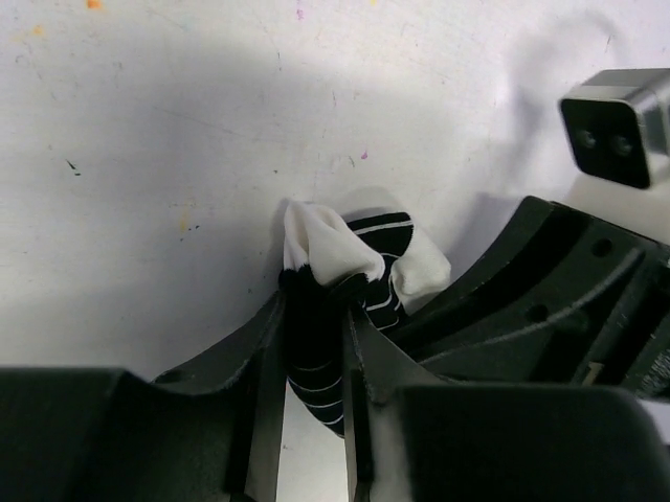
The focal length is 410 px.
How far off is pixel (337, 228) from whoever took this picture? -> Roughly 0.14 metres.
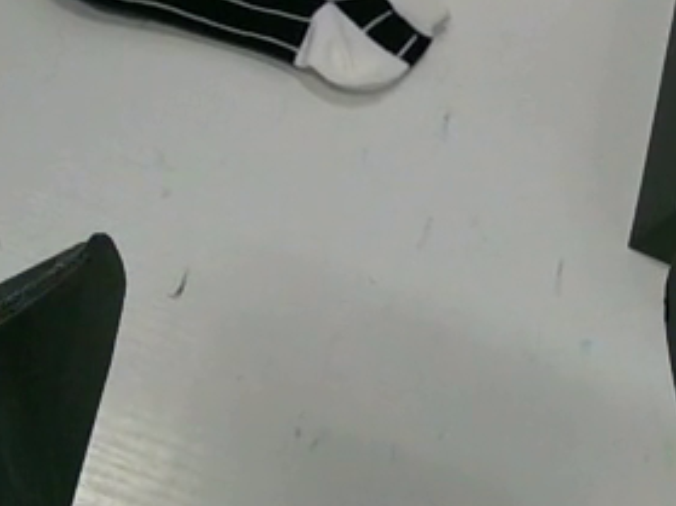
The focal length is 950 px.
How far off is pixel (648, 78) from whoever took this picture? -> Roughly 0.48 metres.
